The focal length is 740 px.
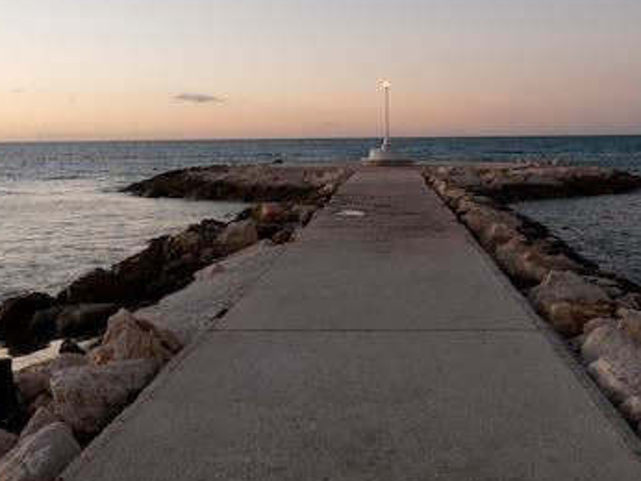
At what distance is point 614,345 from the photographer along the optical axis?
5430mm

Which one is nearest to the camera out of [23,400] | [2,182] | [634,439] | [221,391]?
[634,439]

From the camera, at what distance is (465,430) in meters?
3.88

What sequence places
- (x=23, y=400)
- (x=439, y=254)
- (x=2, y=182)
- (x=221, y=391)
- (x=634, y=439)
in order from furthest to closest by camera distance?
(x=2, y=182) > (x=439, y=254) > (x=23, y=400) > (x=221, y=391) > (x=634, y=439)

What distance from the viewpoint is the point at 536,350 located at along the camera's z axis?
17.2ft

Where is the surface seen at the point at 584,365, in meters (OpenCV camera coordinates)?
(1.92, 0.90, 5.41)

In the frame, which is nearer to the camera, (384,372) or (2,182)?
(384,372)

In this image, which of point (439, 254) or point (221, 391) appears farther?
point (439, 254)

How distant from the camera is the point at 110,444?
3.86m

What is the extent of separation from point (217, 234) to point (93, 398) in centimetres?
1121

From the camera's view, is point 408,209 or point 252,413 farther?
point 408,209

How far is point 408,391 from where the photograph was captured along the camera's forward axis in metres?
4.44

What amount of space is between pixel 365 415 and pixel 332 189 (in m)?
16.5

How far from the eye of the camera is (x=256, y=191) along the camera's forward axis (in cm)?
2857

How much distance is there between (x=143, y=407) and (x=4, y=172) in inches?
2432

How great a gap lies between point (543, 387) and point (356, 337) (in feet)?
5.07

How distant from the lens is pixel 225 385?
464 cm

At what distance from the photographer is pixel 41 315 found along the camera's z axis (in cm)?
1018

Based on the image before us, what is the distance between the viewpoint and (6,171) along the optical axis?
64324mm

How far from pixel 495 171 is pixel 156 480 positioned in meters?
27.7

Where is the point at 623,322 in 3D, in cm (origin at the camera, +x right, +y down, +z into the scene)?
(268, 73, 655)

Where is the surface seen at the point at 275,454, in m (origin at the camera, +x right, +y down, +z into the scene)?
(-0.21, 1.02, 3.66)

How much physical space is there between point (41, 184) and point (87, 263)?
101 feet
